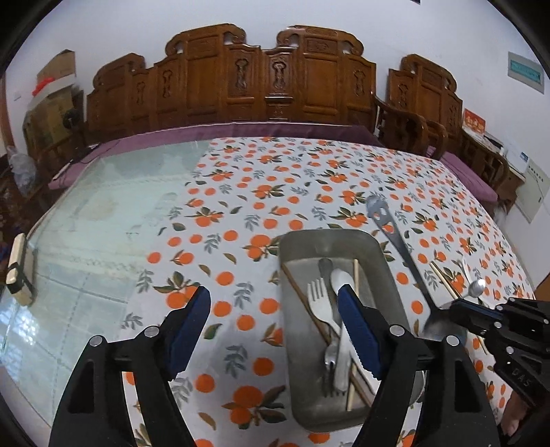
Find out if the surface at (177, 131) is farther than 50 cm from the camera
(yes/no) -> yes
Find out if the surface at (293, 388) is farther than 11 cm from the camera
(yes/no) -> yes
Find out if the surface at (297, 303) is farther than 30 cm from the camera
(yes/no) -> no
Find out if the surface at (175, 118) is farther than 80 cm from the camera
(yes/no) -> yes
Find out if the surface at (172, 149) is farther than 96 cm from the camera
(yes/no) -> no
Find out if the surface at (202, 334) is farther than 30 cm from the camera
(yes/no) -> no
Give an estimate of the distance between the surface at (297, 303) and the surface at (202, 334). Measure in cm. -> about 11.4 cm
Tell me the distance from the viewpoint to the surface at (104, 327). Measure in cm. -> about 19.3 cm
